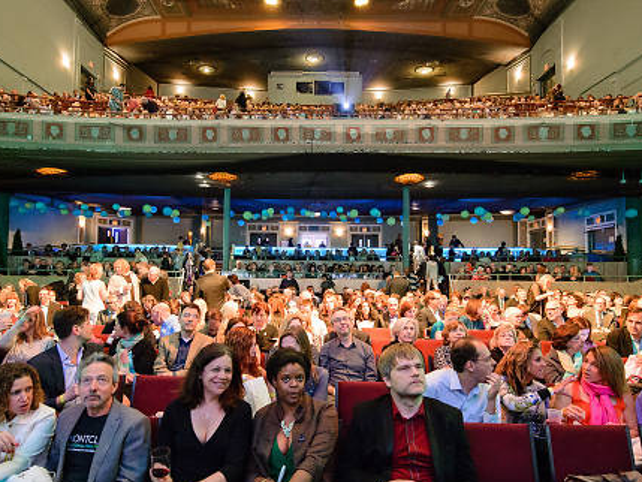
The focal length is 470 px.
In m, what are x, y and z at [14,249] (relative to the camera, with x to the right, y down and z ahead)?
(-10.25, 0.28, 15.40)

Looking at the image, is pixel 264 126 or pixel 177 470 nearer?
pixel 177 470

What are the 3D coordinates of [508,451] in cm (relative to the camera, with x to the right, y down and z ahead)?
(93, 105, 234)

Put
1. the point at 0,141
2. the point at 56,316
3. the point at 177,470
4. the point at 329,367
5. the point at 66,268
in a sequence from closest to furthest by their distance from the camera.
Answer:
the point at 177,470 < the point at 56,316 < the point at 329,367 < the point at 0,141 < the point at 66,268

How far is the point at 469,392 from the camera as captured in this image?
9.22 feet

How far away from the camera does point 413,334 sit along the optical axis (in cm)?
392

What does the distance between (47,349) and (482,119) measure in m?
12.2

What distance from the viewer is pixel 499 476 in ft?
7.54

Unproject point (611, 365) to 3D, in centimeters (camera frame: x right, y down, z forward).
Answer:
(170, 74, 279)

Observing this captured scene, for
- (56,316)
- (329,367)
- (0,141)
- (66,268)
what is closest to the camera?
(56,316)

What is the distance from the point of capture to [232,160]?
43.1 ft

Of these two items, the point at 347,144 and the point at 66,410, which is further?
the point at 347,144

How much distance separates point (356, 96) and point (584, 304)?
1712 cm

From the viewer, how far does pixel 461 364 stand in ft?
9.06

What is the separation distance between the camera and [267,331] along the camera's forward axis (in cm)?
488

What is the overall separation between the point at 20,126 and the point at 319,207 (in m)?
11.6

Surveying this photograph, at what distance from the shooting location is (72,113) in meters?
12.4

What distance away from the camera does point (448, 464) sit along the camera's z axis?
2.13m

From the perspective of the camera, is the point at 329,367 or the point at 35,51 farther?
the point at 35,51

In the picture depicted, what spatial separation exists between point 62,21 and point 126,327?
57.9 feet

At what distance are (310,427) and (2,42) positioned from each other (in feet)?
56.1

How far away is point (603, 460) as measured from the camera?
7.61 ft

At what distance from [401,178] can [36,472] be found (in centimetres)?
1323
